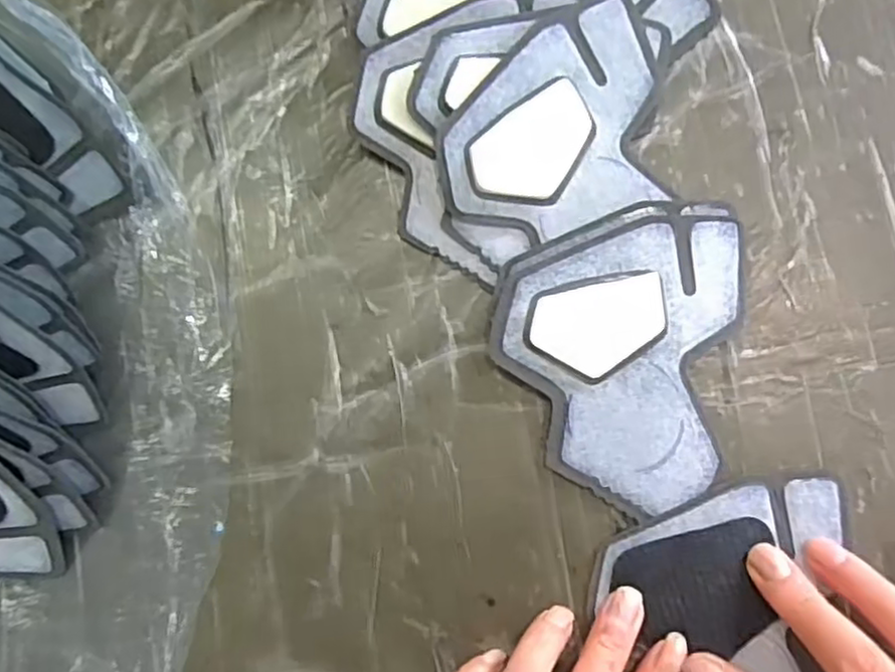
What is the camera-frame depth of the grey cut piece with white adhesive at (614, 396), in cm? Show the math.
Edges: (636, 218), (638, 521)
Physical size across the view ≈ 12.4 cm
Size in pixels = √((638 − 636)² + (521 − 218)²) = 303 px
Focal length ≈ 690 px
Depth = focal length × physical size ÷ size in pixels = 690 × 12.4 ÷ 303 = 28.2 cm
